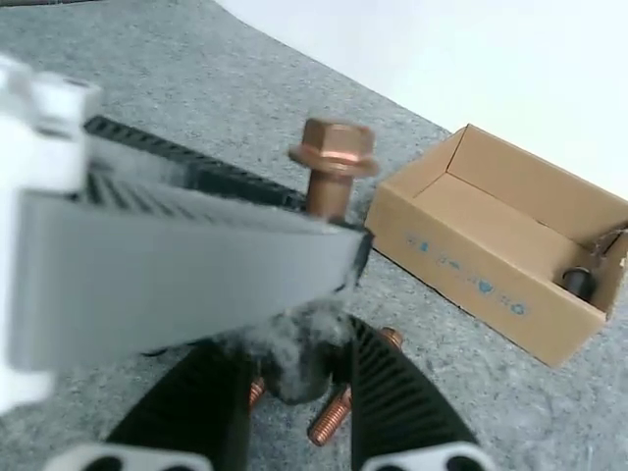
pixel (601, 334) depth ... 30.2 cm.
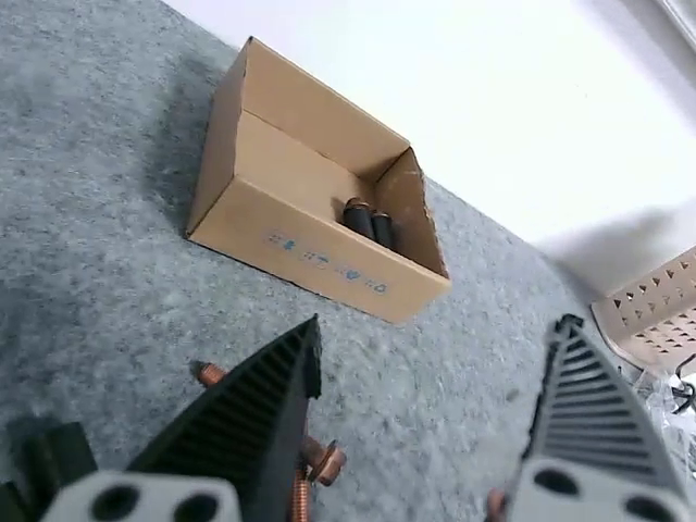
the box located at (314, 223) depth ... 25.1 cm.
